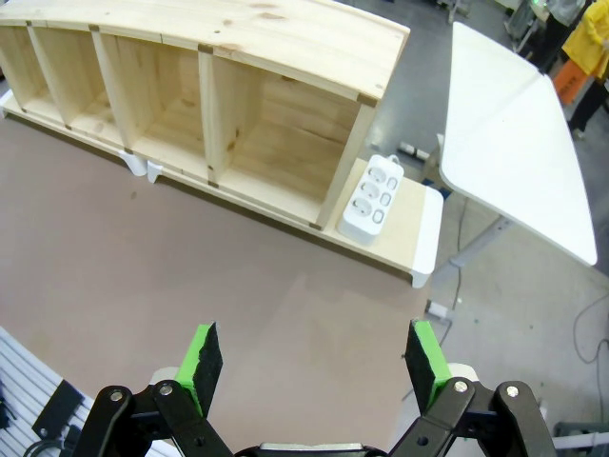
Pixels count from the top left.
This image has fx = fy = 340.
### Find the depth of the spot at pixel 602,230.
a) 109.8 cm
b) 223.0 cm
b

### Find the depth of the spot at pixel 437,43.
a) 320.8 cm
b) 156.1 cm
a

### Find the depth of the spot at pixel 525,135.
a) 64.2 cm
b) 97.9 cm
b

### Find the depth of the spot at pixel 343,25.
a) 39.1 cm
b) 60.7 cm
a

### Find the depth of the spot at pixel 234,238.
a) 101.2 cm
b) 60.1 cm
b

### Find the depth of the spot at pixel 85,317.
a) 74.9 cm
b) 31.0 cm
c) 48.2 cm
c

